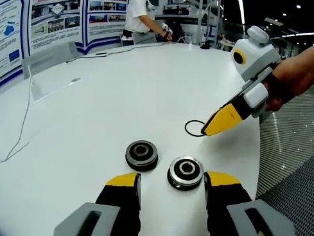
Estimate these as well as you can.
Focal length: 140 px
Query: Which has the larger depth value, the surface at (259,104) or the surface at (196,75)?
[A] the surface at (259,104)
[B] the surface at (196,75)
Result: B
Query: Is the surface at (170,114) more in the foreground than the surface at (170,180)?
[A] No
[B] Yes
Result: A
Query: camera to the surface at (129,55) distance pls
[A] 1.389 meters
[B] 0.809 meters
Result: B
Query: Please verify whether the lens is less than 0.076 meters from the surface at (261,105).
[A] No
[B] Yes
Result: A
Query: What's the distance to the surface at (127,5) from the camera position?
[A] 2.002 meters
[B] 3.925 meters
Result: A
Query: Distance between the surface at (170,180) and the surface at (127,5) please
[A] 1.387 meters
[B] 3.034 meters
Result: B
